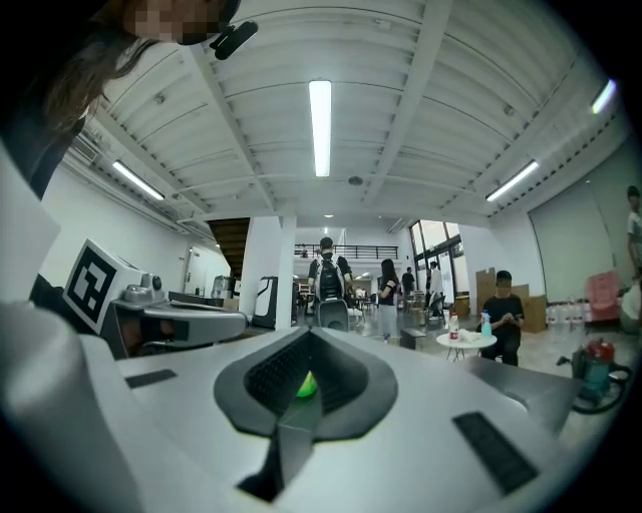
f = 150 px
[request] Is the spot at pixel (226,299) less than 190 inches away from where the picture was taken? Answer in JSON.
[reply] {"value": true}
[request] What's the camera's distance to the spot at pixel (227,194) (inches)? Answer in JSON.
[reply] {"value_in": 104}
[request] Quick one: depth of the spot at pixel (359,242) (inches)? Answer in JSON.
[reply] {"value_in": 201}
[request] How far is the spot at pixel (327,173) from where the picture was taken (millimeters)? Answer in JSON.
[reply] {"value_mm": 1791}
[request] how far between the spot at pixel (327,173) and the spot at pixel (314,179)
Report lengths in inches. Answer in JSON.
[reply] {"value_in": 25}
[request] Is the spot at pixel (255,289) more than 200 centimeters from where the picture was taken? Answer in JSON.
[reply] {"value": true}
